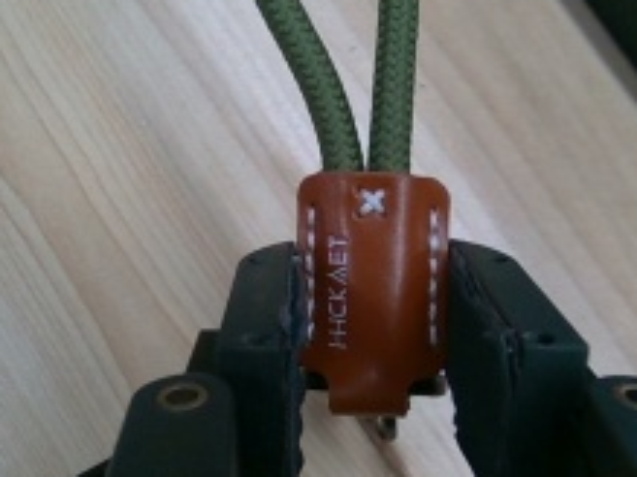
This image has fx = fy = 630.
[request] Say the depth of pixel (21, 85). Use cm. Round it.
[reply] 20
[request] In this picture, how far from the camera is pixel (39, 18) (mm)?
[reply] 205
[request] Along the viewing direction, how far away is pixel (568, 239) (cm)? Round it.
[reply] 20
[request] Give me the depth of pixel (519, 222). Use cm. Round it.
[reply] 20
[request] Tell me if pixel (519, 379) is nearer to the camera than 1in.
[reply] no
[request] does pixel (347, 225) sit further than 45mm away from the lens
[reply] yes
